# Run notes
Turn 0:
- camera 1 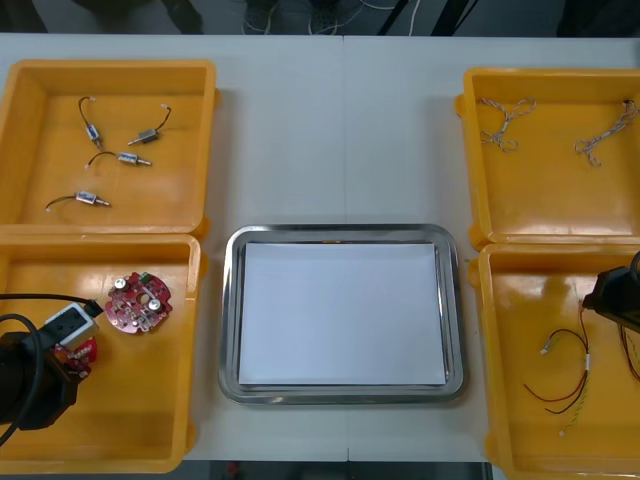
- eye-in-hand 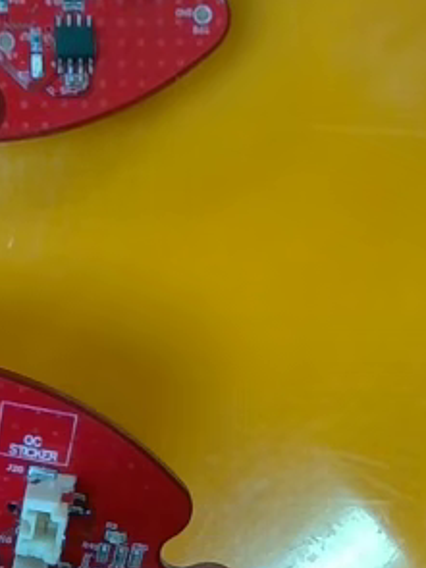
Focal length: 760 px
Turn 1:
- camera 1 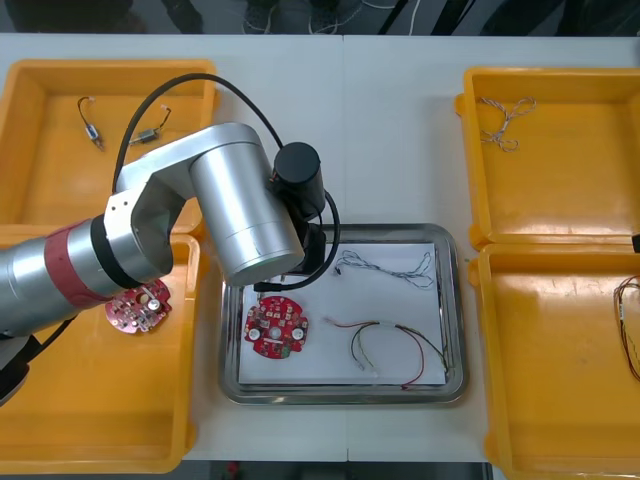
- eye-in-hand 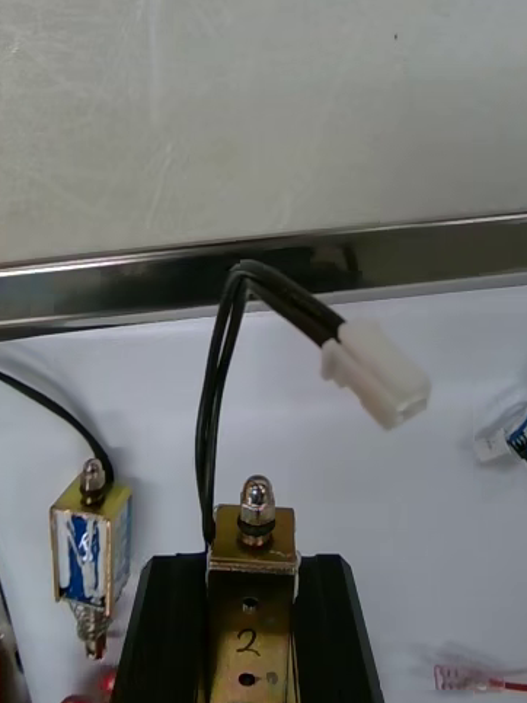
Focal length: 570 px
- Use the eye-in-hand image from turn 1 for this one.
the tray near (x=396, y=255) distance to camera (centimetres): 10.5
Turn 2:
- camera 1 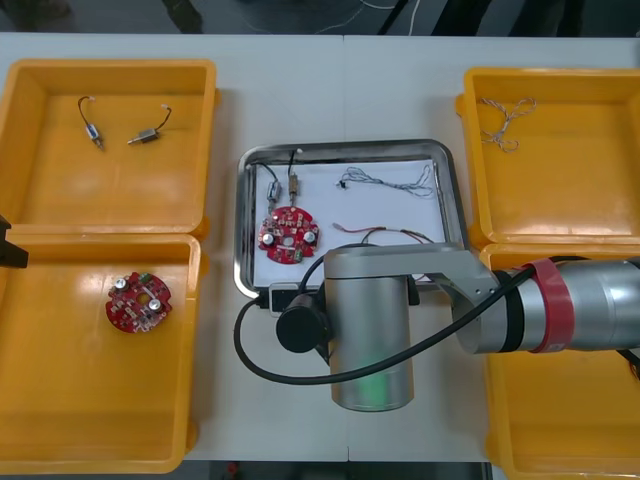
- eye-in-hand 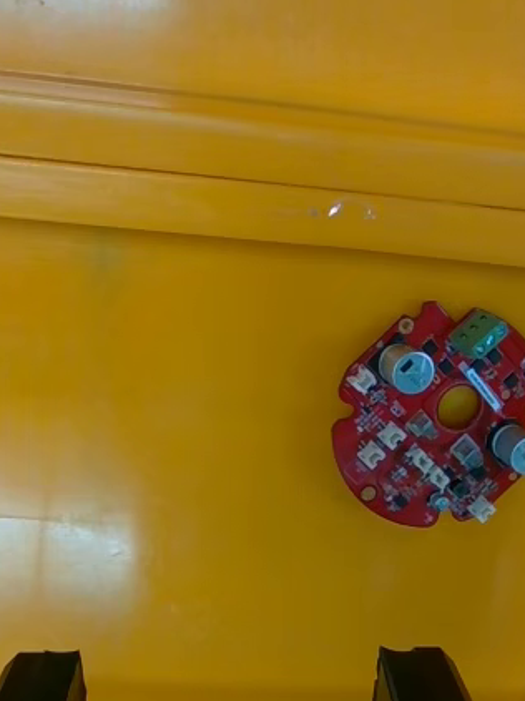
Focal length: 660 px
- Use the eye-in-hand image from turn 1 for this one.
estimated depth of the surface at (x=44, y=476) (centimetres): 14.8
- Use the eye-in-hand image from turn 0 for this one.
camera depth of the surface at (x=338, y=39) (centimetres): 11.6
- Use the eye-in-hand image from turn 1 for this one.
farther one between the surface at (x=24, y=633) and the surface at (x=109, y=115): surface at (x=24, y=633)
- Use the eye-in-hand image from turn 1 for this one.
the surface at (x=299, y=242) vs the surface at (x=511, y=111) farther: surface at (x=511, y=111)
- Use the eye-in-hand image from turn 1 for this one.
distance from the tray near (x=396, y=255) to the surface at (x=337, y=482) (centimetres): 7.5
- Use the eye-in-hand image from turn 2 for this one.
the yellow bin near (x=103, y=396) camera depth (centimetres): 25.3
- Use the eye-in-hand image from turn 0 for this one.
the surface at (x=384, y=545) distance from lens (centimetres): 13.6
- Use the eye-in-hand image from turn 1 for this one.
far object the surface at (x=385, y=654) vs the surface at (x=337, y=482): surface at (x=385, y=654)
